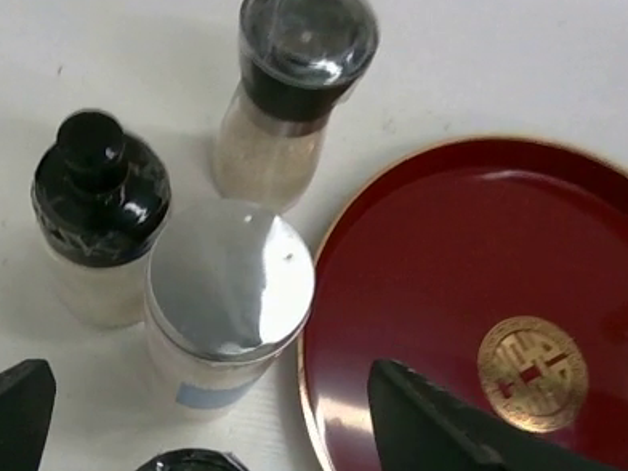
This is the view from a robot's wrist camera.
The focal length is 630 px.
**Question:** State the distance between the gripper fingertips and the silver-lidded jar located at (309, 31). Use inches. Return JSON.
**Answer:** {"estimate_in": 7.4}

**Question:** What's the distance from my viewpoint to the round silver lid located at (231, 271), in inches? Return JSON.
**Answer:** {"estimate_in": 8.7}

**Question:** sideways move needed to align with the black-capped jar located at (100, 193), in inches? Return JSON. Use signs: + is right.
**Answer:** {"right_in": -1.8}

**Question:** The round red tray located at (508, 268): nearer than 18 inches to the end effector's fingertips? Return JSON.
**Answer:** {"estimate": true}

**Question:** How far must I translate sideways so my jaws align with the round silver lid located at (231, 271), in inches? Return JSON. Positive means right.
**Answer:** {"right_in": 0.2}

